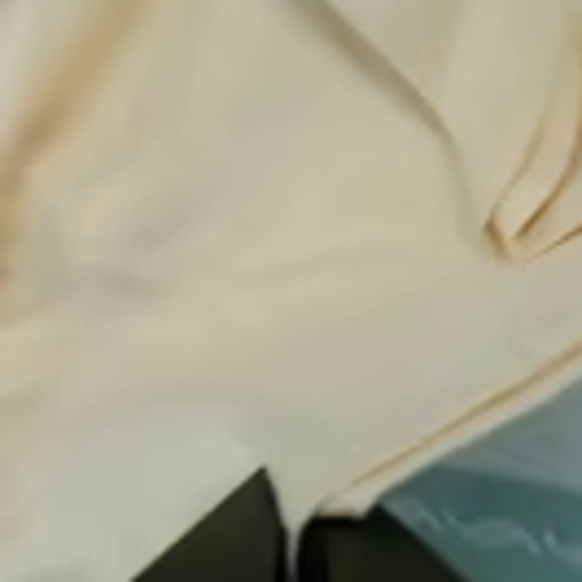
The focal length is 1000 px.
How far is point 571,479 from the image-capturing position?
1.054 feet

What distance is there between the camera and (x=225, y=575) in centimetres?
13.8

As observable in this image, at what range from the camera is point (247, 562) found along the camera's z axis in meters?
0.144

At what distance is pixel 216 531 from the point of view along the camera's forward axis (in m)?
0.155

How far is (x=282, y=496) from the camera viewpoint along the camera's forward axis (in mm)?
176

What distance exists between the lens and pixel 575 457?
0.319 meters

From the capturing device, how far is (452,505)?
349mm

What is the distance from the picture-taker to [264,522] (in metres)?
0.159
